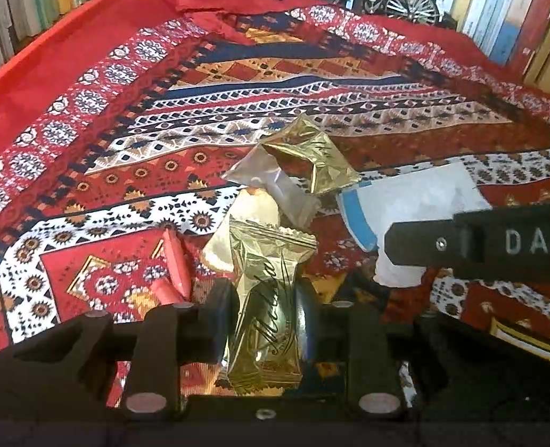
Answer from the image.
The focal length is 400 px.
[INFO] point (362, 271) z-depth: 24.7 centimeters
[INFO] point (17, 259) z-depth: 22.9 centimeters
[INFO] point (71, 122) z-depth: 29.0 centimeters
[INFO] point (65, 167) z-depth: 27.5 centimeters
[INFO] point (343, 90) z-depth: 33.6 centimeters
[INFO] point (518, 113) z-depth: 35.9 centimeters
